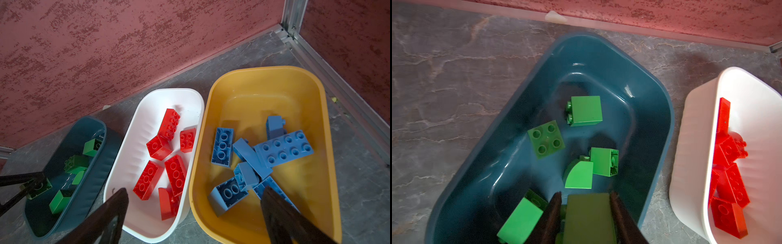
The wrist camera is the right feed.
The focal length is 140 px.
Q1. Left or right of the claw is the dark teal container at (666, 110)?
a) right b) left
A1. a

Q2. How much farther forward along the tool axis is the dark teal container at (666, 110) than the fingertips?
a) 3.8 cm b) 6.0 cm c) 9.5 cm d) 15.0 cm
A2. c

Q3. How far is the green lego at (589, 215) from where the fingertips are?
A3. 1.7 cm

